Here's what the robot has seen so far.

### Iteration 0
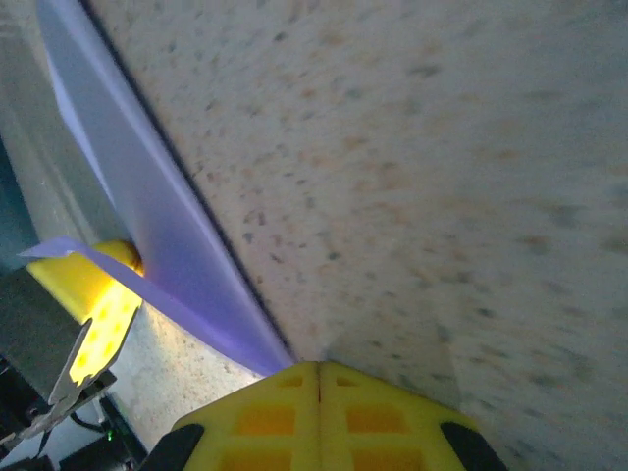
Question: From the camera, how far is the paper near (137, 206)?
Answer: Around 16.0 centimeters


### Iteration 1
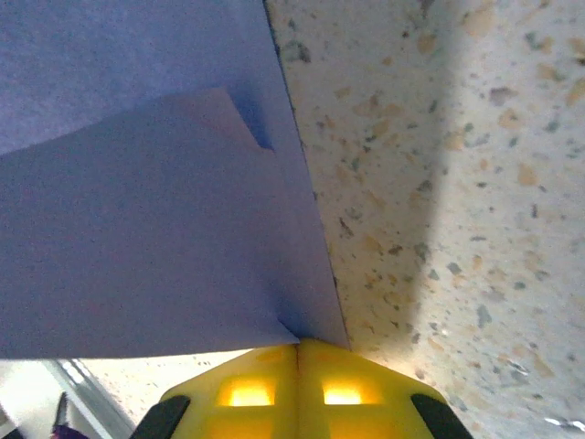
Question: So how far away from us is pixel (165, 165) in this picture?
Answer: Around 8.6 centimeters

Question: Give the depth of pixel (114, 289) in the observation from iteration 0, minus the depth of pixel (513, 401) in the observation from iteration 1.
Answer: 10.5 centimeters


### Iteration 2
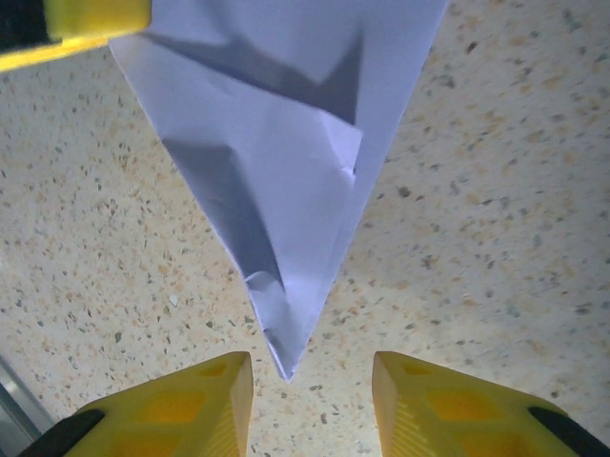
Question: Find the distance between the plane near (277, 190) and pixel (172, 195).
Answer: Around 4.8 centimeters

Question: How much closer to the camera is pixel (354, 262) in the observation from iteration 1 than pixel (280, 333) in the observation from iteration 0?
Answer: 3.1 centimeters

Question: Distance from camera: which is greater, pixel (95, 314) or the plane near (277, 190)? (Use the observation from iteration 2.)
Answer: Pixel (95, 314)


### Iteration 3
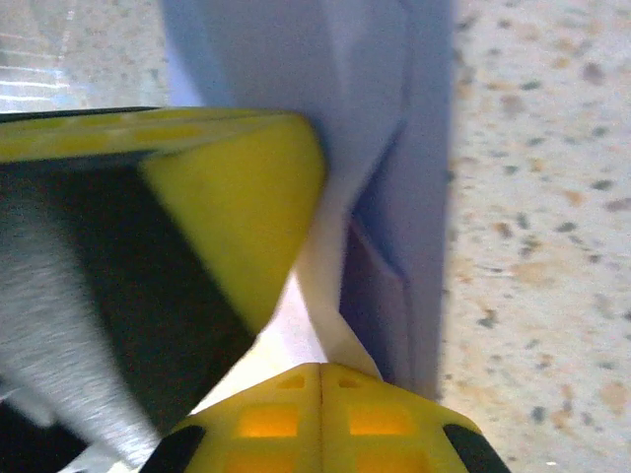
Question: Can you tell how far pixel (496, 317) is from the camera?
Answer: Around 6.5 centimeters

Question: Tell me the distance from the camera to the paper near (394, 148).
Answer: Around 7.2 centimeters

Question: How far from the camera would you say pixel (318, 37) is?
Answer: Around 8.0 centimeters

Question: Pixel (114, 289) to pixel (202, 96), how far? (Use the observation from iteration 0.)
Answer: Around 11.2 centimeters

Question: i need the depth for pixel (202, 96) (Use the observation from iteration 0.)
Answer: Around 9.8 centimeters


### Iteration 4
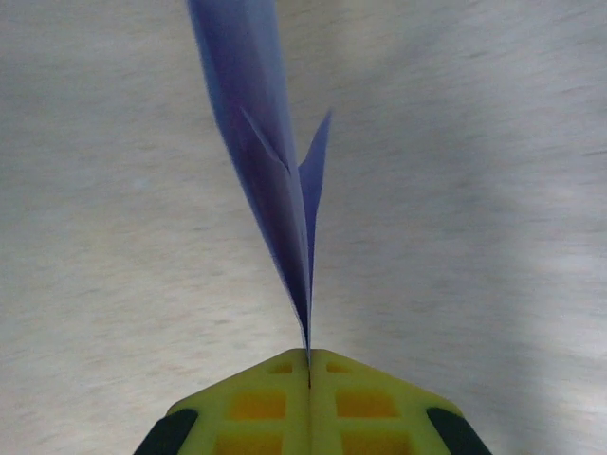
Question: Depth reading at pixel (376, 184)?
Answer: Around 26.8 centimeters

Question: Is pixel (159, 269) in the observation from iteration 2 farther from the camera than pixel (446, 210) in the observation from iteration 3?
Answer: Yes


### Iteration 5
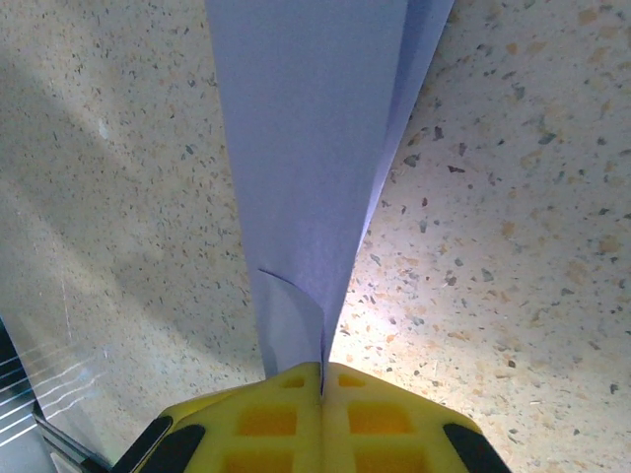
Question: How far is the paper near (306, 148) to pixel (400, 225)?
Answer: Around 3.7 centimeters

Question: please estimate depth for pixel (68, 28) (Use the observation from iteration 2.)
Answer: Around 7.3 centimeters

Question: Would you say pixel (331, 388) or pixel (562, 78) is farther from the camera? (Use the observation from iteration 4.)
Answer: Pixel (562, 78)

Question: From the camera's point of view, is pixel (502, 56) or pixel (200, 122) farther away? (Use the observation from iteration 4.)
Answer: Pixel (200, 122)

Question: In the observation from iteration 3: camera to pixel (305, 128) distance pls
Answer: Around 7.6 centimeters

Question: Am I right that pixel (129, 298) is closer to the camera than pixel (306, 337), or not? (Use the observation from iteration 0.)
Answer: No

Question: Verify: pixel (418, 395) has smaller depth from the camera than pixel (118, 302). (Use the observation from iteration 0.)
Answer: Yes

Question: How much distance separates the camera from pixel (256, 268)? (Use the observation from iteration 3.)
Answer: Around 6.4 centimeters

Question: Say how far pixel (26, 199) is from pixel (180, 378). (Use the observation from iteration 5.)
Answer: Around 20.5 centimeters

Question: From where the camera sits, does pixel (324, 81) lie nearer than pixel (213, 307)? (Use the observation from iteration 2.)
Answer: Yes

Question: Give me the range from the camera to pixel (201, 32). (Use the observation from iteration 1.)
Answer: Around 6.9 centimeters

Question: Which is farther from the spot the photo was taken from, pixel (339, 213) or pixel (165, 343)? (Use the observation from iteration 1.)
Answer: Pixel (165, 343)

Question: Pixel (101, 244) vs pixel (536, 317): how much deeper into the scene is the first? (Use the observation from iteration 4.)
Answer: Around 8.5 centimeters

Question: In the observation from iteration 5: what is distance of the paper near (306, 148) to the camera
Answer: Around 11.9 centimeters

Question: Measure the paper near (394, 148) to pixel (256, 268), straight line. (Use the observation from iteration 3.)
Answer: Around 3.4 centimeters

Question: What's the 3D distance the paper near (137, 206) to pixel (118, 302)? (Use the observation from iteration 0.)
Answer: Around 5.0 centimeters

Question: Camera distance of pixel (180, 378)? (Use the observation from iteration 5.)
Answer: Around 23.2 centimeters

